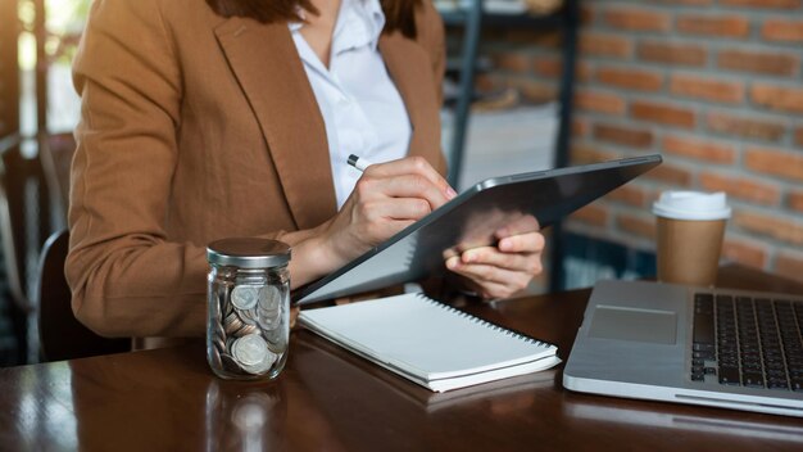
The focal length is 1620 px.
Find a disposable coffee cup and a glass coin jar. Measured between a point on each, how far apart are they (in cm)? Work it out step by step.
Disposable coffee cup: at (690, 235), depth: about 173.6 cm
Glass coin jar: at (248, 308), depth: about 136.6 cm
Difference in the image plane: about 44.4 cm
Depth difference = 173.6 - 136.6 = 37.0 cm
Total distance = sqrt(difference in the image plane^2 + depth difference^2) = sqrt(44.4^2 + 37.0^2) = 57.8 cm
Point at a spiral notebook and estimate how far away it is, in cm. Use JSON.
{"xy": [430, 340], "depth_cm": 146.9}
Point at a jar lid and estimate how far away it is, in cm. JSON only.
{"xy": [248, 253], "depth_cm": 135.6}
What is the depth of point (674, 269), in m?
1.748
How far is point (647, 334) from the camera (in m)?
1.504
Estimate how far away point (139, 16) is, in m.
1.643
